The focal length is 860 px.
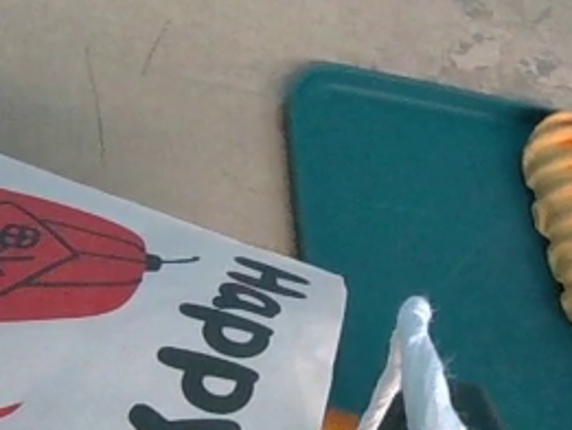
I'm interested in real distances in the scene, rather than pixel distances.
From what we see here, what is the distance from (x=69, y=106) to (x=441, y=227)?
19.8 cm

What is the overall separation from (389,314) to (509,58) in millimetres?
236

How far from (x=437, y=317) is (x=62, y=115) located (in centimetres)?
20.3

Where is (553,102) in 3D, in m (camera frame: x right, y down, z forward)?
(0.183, -0.077, 0.565)

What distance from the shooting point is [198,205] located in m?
0.41

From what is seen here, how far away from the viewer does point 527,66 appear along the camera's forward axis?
57.2 centimetres

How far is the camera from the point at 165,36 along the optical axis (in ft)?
1.48

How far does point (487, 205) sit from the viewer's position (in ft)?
1.59

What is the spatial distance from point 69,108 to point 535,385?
267 millimetres

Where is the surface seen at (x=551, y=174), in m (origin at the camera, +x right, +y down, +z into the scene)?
(0.154, -0.023, 0.482)

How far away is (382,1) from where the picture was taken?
54.0 centimetres

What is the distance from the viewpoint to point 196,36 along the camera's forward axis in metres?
0.46

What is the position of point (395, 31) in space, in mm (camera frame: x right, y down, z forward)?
(69, -115, 531)

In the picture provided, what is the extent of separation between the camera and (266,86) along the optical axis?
46.4 cm

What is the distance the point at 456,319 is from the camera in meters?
0.44

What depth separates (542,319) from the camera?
18.16 inches

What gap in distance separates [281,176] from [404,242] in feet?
0.24

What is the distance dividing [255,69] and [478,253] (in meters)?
0.16
